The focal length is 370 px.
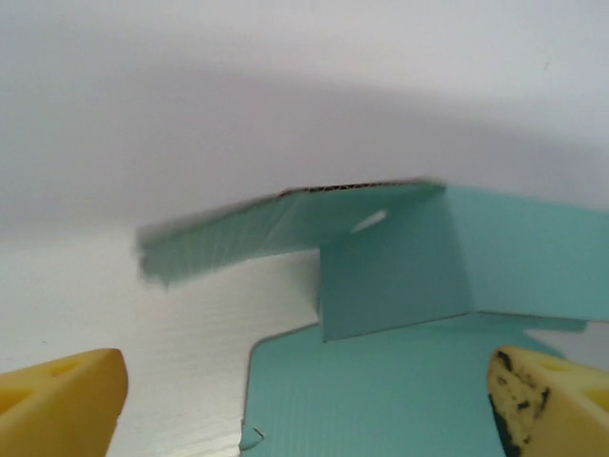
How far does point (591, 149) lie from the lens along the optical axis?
0.27m

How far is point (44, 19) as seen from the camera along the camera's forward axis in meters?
0.17

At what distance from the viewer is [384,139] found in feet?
0.73

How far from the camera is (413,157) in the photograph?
0.23 meters

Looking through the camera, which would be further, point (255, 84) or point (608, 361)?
point (608, 361)

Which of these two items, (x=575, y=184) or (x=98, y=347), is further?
(x=575, y=184)

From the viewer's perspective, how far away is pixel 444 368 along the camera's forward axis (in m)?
0.22

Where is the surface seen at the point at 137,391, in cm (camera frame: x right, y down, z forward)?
(-7.7, 7.7, 17.5)

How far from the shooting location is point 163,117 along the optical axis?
0.19 meters

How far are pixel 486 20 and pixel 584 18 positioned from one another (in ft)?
0.30

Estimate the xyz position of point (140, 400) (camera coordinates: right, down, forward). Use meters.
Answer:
(-0.076, 0.081, 0.175)

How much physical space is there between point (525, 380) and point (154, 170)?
17.1 cm

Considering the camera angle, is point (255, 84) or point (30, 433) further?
point (255, 84)

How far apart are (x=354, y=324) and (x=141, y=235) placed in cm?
10.9

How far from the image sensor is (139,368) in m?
0.18

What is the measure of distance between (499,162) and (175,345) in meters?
0.23

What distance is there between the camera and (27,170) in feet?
0.55

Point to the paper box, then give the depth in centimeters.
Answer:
[381,400], 21.1 centimeters
